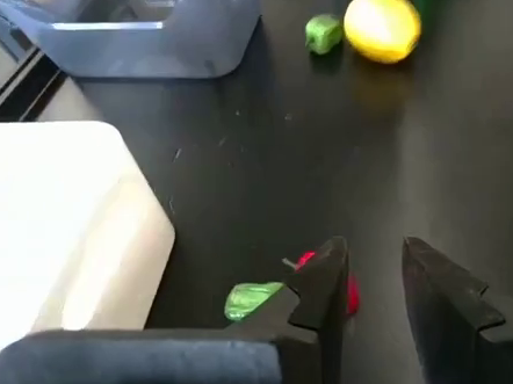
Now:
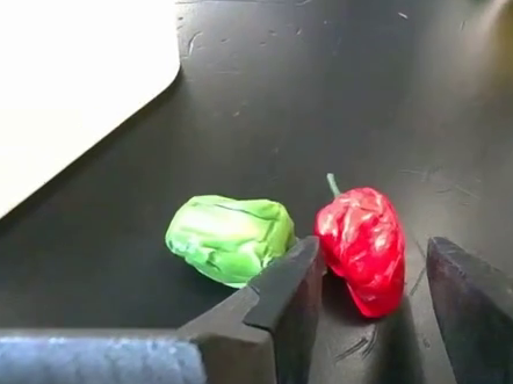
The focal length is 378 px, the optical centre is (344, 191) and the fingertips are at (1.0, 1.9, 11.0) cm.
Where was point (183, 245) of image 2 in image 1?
[234, 315]
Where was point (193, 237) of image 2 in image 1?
[239, 310]
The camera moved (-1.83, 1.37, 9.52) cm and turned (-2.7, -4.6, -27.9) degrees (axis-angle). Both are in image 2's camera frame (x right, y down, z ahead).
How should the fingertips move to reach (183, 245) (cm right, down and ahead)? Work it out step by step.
In image 1: (234, 315)
Lens distortion: small
Without the rotation = (234, 315) rotated by (2.7, 4.6, 27.9) degrees = (227, 237)
Disparity in x = 227 - 183 = 44 px
Pixels from centre = 227 - 344 = -117 px
Depth = (focal length * move right - pixels from centre * move ahead) / disparity = (378 * (-1.83) - (-117) * 9.52) / 44 = (-691.74 - (-1113.84)) / 44 = 422.1 / 44 = 9.6 cm
Right of the camera = (x - centre x) * depth / focal length = (183 - 344) * 9.6 / 378 = -4.1 cm
Down from the camera = (y - centre y) * depth / focal length = (245 - 191) * 9.6 / 378 = 1.4 cm
Offset = (right, down, depth) - fingertips = (-4.1, 1.4, 9.6) - (1.0, 1.9, 11.0) = (-5.1, -0.5, -1.4) cm
Would the fingertips close on that exact spot? no
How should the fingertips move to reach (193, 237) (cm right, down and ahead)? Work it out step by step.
In image 1: (239, 310)
Lens distortion: small
Without the rotation = (239, 310) rotated by (2.7, 4.6, 27.9) degrees = (233, 235)
Disparity in x = 233 - 193 = 40 px
Pixels from centre = 233 - 344 = -111 px
Depth = (focal length * move right - pixels from centre * move ahead) / disparity = (378 * (-1.83) - (-111) * 9.52) / 40 = (-691.74 - (-1056.72)) / 40 = 364.98 / 40 = 9.1 cm
Right of the camera = (x - centre x) * depth / focal length = (193 - 344) * 9.1 / 378 = -3.6 cm
Down from the camera = (y - centre y) * depth / focal length = (237 - 191) * 9.1 / 378 = 1.1 cm
Offset = (right, down, depth) - fingertips = (-3.6, 1.1, 9.1) - (1.0, 1.9, 11.0) = (-4.6, -0.8, -1.9) cm
Would the fingertips close on that exact spot? maybe
